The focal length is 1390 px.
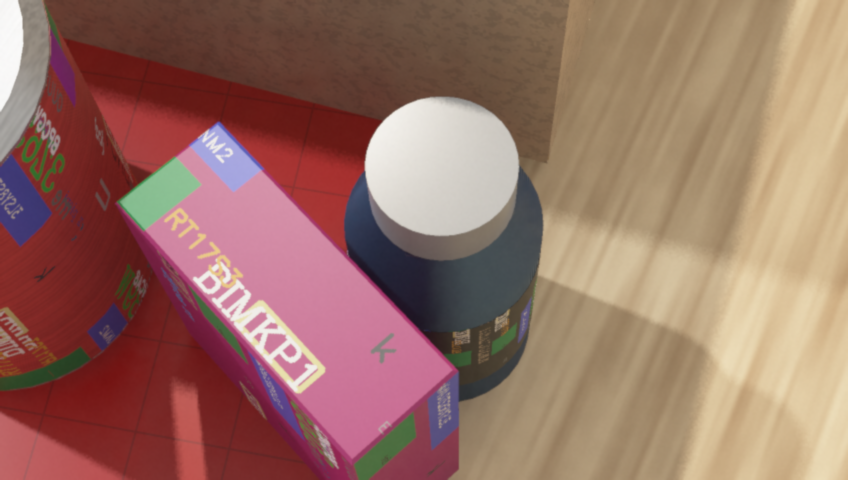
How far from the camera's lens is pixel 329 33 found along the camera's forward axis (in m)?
0.346

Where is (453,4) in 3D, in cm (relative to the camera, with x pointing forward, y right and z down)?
(31.6, 0.7, -5.4)

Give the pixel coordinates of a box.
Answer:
(295, 319)

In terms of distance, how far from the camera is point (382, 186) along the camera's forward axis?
0.270 m

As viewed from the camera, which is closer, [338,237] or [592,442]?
[592,442]

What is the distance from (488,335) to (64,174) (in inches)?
3.85

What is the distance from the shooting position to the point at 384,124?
0.902ft

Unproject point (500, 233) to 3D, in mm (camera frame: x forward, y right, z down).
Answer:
(279, 15, -1)

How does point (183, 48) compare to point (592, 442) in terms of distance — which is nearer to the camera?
point (592, 442)

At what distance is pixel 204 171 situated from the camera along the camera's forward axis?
0.929 ft

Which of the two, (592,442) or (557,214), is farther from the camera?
(557,214)

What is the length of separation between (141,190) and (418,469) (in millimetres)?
87

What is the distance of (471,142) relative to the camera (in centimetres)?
27.3

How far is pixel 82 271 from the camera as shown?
31.8cm

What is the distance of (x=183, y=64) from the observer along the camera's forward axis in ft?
1.271

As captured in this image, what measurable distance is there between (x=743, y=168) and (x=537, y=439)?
0.309ft

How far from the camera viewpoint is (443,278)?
11.12 inches

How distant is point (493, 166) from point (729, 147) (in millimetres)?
127
